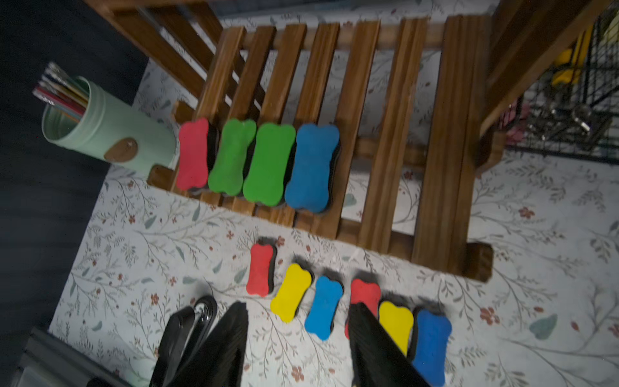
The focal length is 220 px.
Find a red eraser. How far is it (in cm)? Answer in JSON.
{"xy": [364, 292], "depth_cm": 28.2}
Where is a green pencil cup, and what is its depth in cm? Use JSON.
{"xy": [114, 133], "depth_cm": 34.4}
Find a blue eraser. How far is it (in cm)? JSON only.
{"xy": [308, 188], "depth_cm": 17.8}
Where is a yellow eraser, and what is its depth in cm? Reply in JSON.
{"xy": [297, 281], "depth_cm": 31.0}
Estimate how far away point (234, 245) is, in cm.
37.2
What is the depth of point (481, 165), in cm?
15.7
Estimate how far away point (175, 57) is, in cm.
22.7
